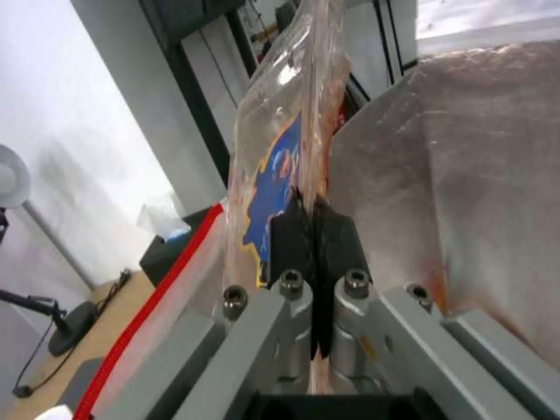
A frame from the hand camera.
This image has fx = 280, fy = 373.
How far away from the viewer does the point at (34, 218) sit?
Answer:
Roughly 96.0 centimetres.
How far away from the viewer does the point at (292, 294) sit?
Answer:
Roughly 9.1 centimetres.
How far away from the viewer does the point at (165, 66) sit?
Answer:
Roughly 83.7 centimetres.
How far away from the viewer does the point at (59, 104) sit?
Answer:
Roughly 74.6 centimetres.
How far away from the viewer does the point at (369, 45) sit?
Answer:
Roughly 278.3 centimetres.
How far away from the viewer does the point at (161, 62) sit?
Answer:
Roughly 82.6 centimetres.
